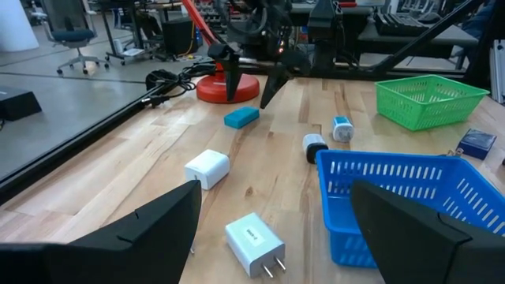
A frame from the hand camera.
<question>Could you estimate the x, y, z coordinates of the white plug relative to the camera? I'd like them in centimetres, and the axes are x right, y down, z forward.</question>
<answer>[0.0, 8.5, 21.6]</answer>
